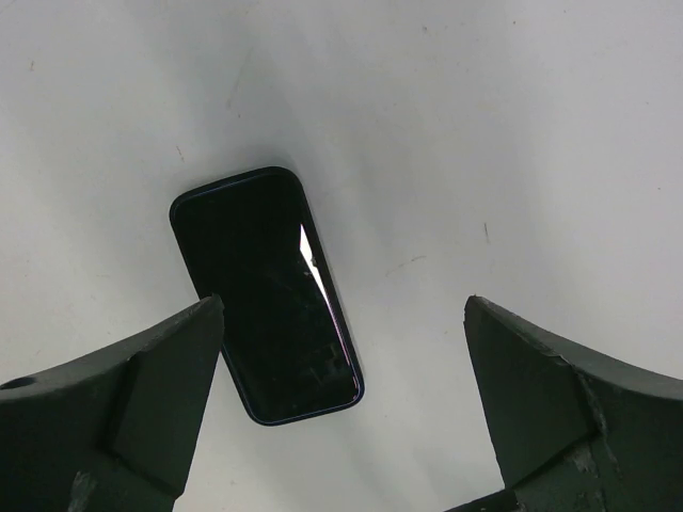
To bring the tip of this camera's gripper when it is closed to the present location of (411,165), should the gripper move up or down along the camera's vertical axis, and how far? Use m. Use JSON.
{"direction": "up", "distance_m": 0.067}

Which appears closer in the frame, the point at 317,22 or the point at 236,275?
the point at 317,22

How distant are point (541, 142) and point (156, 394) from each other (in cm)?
21.5

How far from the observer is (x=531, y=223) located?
233 mm

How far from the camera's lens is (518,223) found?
0.764ft

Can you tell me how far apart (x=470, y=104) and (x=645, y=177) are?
104mm

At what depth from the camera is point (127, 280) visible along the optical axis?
253 millimetres

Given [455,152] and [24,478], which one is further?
[455,152]

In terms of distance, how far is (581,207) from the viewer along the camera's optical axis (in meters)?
0.23

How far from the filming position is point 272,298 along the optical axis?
24.0 cm

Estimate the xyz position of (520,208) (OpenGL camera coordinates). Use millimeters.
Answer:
(96, 28, -231)

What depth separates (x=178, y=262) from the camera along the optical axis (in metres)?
0.25

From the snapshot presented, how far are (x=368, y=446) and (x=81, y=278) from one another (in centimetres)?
21.1

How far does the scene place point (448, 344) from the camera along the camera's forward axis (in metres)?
0.25

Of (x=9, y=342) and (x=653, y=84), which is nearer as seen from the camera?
(x=653, y=84)

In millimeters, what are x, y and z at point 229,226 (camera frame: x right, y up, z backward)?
(-64, 18, -230)

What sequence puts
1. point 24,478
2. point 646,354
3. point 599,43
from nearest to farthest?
point 24,478 < point 599,43 < point 646,354

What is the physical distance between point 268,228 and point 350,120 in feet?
0.24

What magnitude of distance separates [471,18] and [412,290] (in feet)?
0.48

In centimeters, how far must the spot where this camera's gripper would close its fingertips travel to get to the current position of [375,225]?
9.6

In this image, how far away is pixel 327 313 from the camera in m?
0.24

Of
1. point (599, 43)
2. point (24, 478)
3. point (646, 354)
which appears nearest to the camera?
point (24, 478)

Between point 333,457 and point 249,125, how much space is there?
8.55 inches

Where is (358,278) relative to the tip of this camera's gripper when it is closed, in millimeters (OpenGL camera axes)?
(8, 5, -96)

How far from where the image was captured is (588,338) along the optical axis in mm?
249

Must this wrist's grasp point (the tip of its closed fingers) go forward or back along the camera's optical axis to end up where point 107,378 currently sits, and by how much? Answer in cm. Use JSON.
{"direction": "back", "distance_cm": 7.0}

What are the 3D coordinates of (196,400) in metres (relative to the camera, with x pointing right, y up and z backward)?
(-0.045, -0.042, -0.124)
